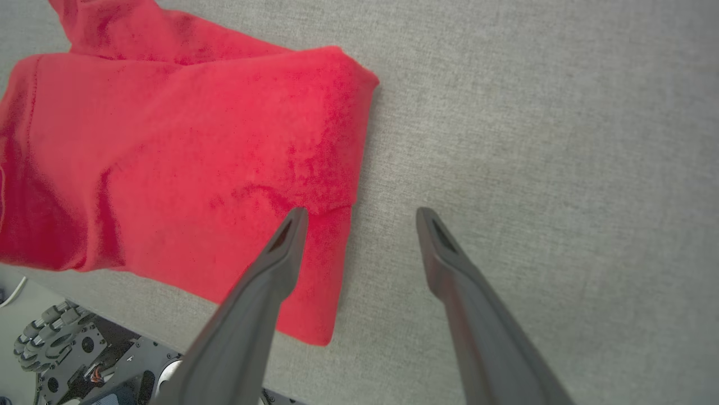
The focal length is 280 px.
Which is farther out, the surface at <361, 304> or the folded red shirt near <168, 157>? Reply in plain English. In this photo, of the surface at <361, 304> and the folded red shirt near <168, 157>, the more distant one is the surface at <361, 304>.
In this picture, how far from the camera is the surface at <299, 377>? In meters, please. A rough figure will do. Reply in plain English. From where the picture was taken, the surface at <299, 377> is about 0.17 metres away.
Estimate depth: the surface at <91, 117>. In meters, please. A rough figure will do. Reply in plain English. The scene depth at the surface at <91, 117> is 0.15 metres.
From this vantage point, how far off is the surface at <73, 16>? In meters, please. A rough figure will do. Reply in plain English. In camera coordinates, the surface at <73, 16> has a depth of 0.15 metres.
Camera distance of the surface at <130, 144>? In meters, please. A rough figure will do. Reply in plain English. The picture puts the surface at <130, 144> at a depth of 0.14 metres.
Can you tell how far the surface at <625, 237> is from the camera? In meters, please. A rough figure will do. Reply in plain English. The camera's distance to the surface at <625, 237> comes out to 0.14 metres.
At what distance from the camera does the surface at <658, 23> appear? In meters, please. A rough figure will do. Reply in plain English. The scene depth at the surface at <658, 23> is 0.14 metres.
